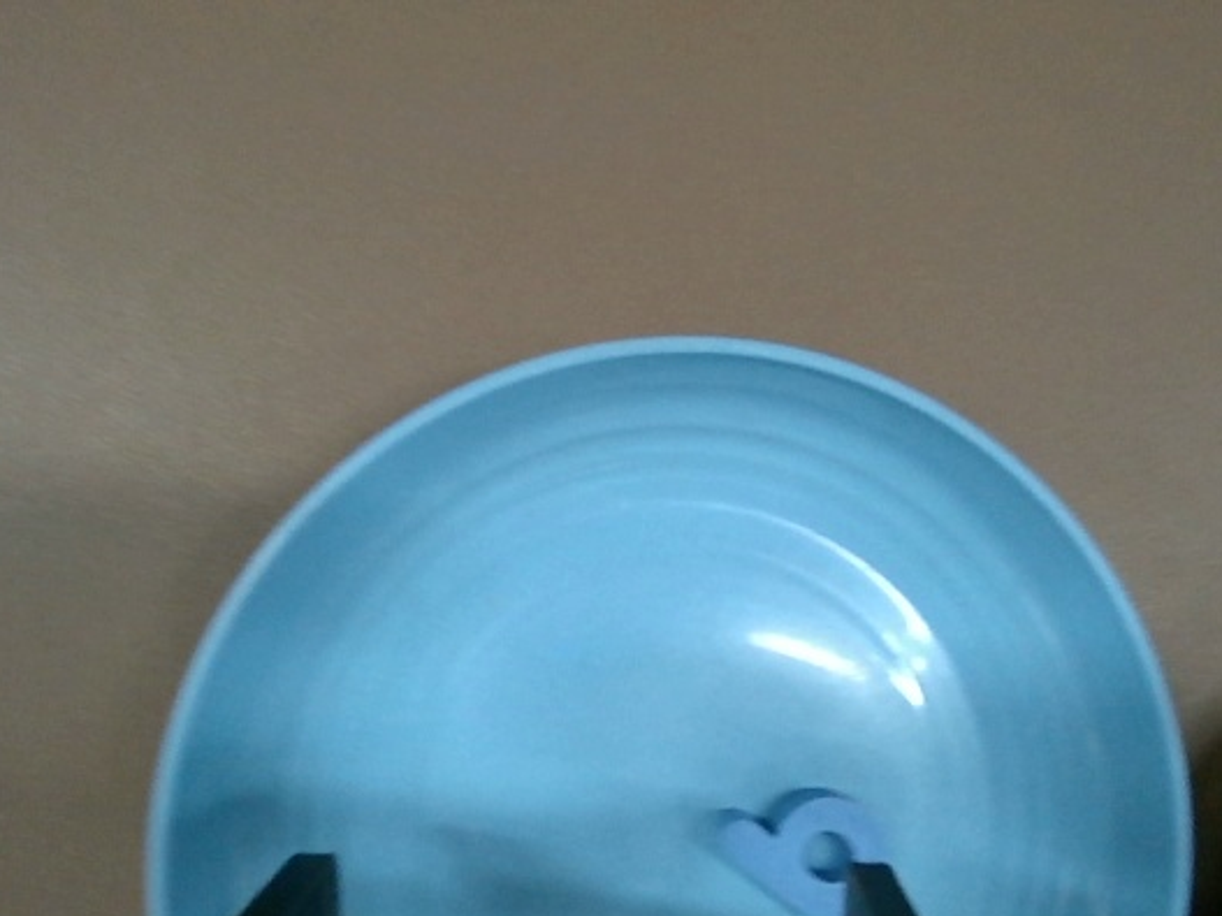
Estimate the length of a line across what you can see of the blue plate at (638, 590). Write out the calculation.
Physical size ≈ 19.0 cm
Edge pixels: (172, 725), (1174, 725)
Size in the image = 1174 - 172 = 1002 px
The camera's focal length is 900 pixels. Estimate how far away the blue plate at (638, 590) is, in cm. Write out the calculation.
Distance from the camera = focal length · physical size / size in the image = 900 · 19.0 / 1002 = 17.1 cm
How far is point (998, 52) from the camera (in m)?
0.204
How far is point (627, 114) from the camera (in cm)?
19.5
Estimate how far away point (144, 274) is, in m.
0.185
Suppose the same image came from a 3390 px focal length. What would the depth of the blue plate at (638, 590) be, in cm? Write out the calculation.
Distance from the camera = focal length · physical size / size in the image = 3390 · 19.0 / 1002 = 64.3 cm
